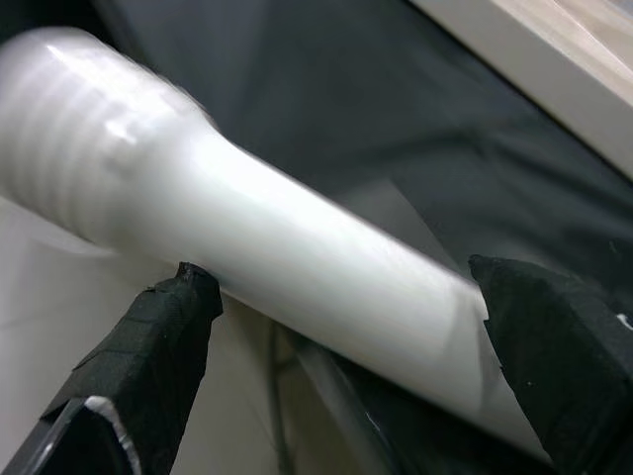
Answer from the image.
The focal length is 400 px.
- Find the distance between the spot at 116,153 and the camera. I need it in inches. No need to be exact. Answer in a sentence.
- The spot at 116,153 appears at a camera distance of 3 inches.
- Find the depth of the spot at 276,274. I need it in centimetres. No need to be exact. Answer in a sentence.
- The distance from the camera to the spot at 276,274 is 9 centimetres.
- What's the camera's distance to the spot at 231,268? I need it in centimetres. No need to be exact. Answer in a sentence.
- Along the camera's viewing axis, the spot at 231,268 is 9 centimetres out.
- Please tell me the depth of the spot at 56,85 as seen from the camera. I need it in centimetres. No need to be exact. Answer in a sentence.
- The spot at 56,85 appears at a camera distance of 8 centimetres.
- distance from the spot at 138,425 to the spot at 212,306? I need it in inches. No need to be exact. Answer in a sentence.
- The 3D distance between the spot at 138,425 and the spot at 212,306 comes to 1 inch.
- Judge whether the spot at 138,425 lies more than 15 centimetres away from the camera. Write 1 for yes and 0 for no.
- 0
